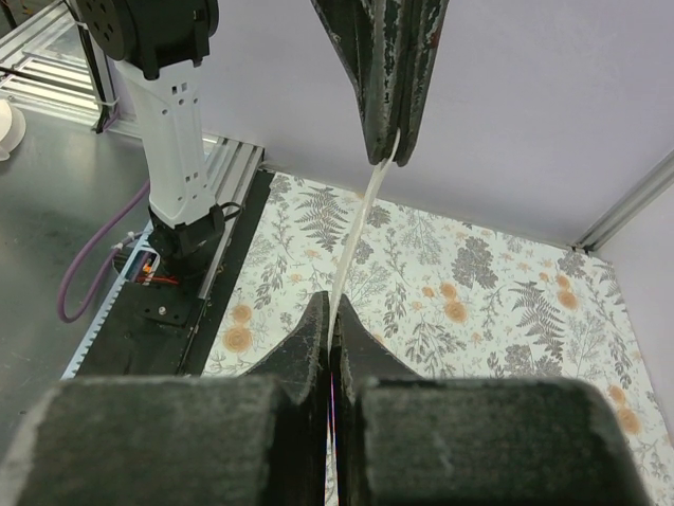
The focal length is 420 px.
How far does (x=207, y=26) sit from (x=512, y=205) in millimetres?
702

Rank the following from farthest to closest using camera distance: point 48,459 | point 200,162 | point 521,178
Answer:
point 521,178
point 200,162
point 48,459

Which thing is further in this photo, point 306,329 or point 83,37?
point 83,37

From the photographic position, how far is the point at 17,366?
1.633 ft

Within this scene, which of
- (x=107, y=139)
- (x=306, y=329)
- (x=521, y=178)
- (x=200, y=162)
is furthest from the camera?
(x=521, y=178)

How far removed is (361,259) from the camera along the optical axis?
71.5cm

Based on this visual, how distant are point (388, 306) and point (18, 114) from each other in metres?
0.724

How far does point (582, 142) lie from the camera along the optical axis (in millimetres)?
728

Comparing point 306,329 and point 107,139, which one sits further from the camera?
point 107,139

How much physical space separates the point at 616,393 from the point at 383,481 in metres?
0.800

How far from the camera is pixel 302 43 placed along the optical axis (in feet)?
2.169

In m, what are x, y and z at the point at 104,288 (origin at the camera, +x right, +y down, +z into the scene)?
(-0.331, 0.050, 0.584)

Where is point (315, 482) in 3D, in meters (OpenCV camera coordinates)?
(-0.003, 0.037, 0.066)

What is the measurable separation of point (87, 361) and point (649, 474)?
31.00 inches

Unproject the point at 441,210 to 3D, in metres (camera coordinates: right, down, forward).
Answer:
(0.227, -0.093, 0.899)

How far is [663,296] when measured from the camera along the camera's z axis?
708 mm

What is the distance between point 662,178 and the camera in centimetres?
74.0

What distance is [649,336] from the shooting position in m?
0.718

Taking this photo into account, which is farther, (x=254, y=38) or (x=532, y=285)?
(x=532, y=285)

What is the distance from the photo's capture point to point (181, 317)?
22.54 inches

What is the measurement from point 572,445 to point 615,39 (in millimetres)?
757

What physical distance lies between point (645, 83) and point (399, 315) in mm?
524

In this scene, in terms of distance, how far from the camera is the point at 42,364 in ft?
1.659
